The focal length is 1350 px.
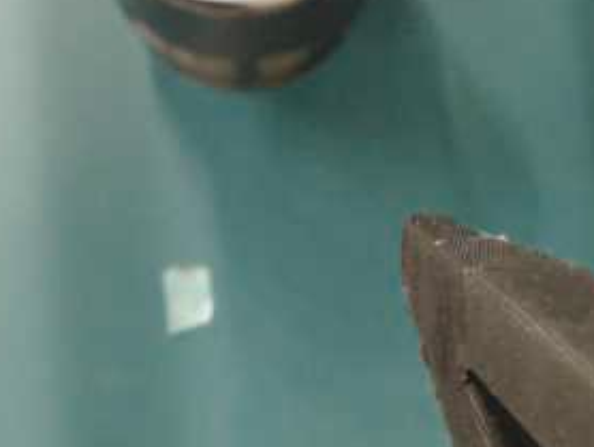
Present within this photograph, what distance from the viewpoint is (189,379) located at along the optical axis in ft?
1.168

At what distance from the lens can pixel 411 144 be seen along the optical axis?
1.229 ft

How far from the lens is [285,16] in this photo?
13.05 inches

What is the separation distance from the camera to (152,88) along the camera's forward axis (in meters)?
0.379

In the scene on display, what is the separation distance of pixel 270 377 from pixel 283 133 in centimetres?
6.9

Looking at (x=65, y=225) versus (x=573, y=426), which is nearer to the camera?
(x=573, y=426)

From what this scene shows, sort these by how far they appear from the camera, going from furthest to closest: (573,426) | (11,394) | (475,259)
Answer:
(11,394), (475,259), (573,426)

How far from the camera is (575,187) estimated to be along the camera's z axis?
0.371 metres

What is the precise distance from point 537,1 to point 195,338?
0.137 metres

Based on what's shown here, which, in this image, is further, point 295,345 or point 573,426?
point 295,345

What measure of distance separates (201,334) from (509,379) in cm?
27.0

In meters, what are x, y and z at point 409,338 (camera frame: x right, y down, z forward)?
(0.030, 0.031, 0.360)

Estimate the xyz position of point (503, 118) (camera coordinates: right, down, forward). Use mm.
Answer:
(57, -29, 377)

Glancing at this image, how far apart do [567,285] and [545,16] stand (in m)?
0.303

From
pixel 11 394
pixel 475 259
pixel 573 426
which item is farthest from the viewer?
pixel 11 394

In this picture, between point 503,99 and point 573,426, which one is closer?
point 573,426

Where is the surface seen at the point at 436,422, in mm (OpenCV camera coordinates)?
(37, 52, 354)

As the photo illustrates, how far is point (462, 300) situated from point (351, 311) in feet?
0.847

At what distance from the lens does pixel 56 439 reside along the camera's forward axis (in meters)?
0.351

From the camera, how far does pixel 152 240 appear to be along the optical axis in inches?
14.42

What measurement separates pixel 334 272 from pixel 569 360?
28.4 centimetres

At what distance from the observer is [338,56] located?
38.2cm

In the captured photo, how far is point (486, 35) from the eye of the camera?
0.383 meters
